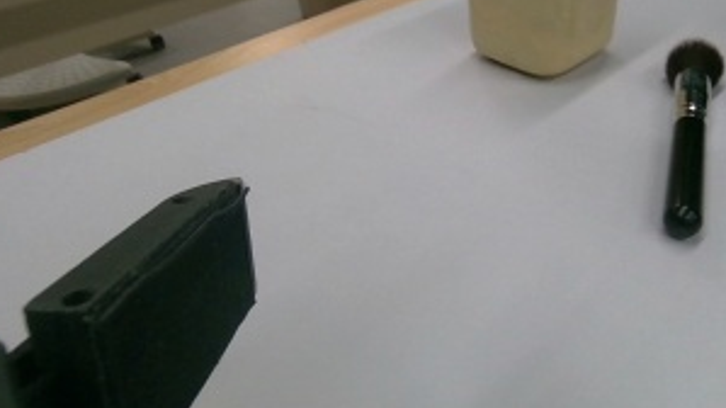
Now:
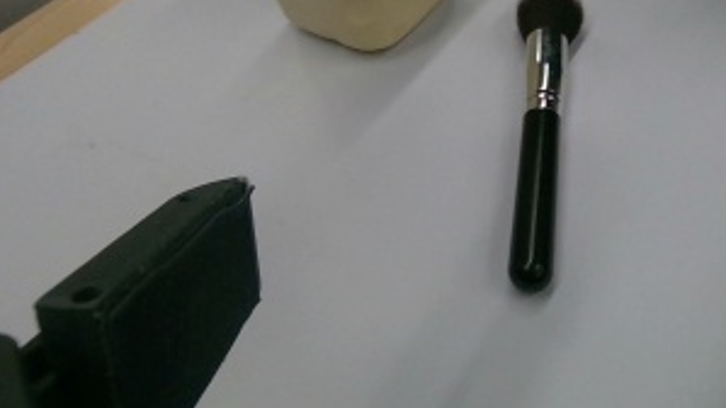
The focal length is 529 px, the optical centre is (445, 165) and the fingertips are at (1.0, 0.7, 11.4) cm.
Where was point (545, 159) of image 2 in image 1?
[695, 148]
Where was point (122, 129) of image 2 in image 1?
[339, 102]
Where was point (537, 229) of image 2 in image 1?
[690, 187]
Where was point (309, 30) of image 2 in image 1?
[491, 57]
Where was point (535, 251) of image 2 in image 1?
[688, 203]
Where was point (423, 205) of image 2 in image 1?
[584, 175]
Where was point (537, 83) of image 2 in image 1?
[687, 101]
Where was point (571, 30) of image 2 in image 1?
[715, 75]
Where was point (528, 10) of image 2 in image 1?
[678, 57]
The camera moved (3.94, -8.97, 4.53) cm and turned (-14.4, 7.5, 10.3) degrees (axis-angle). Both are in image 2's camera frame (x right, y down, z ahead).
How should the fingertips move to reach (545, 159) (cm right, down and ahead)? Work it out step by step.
Match in image 1: (695, 148)
Lens distortion: small
With the camera's turn undone = (695, 148) rotated by (14.4, -7.5, -10.3) degrees = (606, -23)
Shift in y = -23 - 159 = -182 px
Pixels from centre = -23 - 165 = -188 px
Depth = (focal length * move down - pixels from centre * move ahead) / shift = (529 * (-8.97) - (-188) * 4.53) / (-182) = (-4745.13 - (-851.64)) / (-182) = -3893.49 / (-182) = 21.4 cm
Right of the camera = (x - centre x) * depth / focal length = (545 - 445) * 21.4 / 529 = 4.0 cm
Down from the camera = (y - centre y) * depth / focal length = (159 - 165) * 21.4 / 529 = -0.2 cm
Offset = (right, down, depth) - fingertips = (4.0, -0.2, 21.4) - (1.0, 0.7, 11.4) = (3.0, -0.9, 10.0) cm
Between the fingers? no
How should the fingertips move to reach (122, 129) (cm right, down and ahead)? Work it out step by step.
Match in image 1: (339, 102)
Lens distortion: small
With the camera's turn undone = (339, 102) rotated by (14.4, -7.5, -10.3) degrees = (232, -15)
Shift in y = -15 - 129 = -144 px
Pixels from centre = -15 - 165 = -180 px
Depth = (focal length * move down - pixels from centre * move ahead) / shift = (529 * (-8.97) - (-180) * 4.53) / (-144) = (-4745.13 - (-815.4)) / (-144) = -3929.73 / (-144) = 27.3 cm
Right of the camera: about -16.8 cm
Down from the camera: about -1.9 cm
Offset = (right, down, depth) - fingertips = (-16.8, -1.9, 27.3) - (1.0, 0.7, 11.4) = (-17.8, -2.6, 15.9) cm
Between the fingers? no
